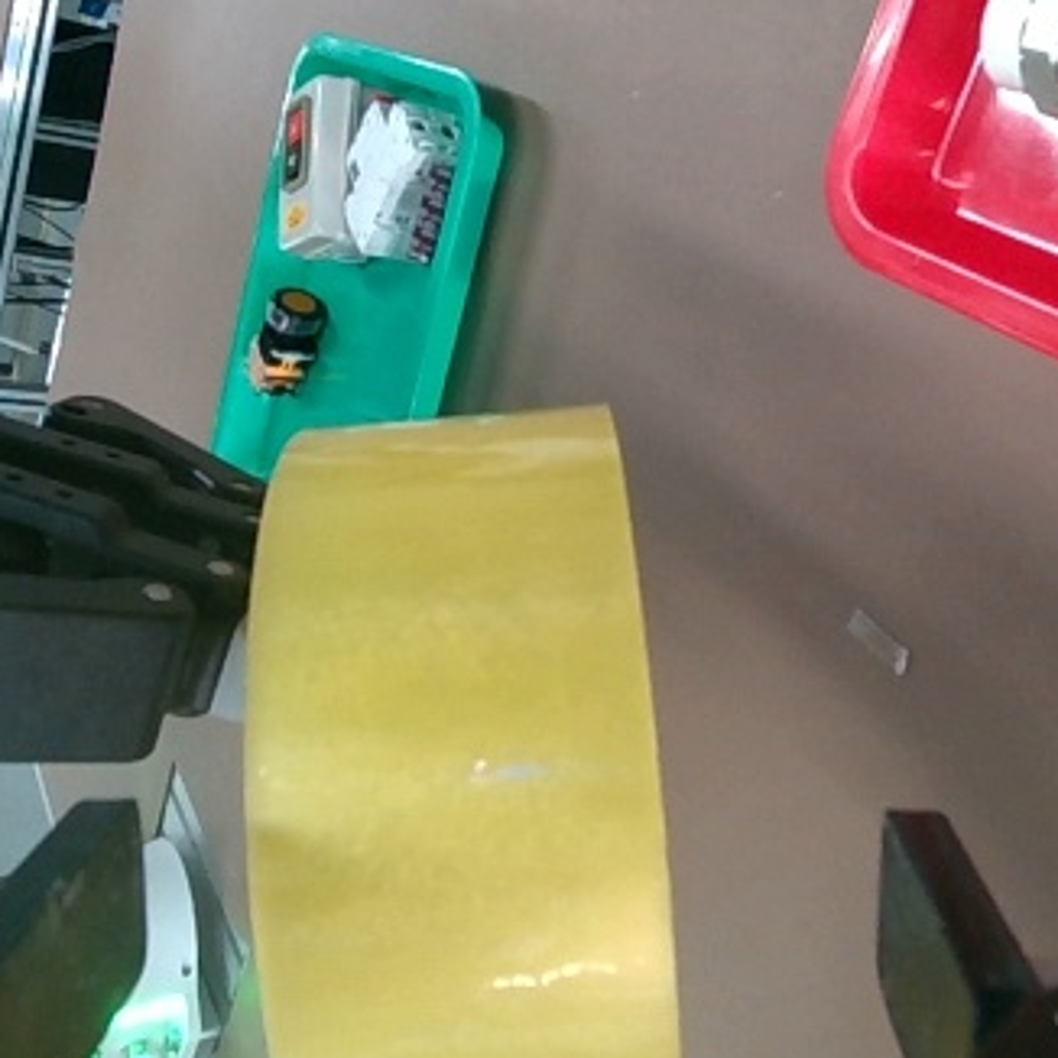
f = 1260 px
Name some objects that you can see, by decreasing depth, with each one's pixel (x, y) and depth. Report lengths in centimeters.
1. green plastic tray: [387, 352]; 72.3 cm
2. small white box: [319, 118]; 71.6 cm

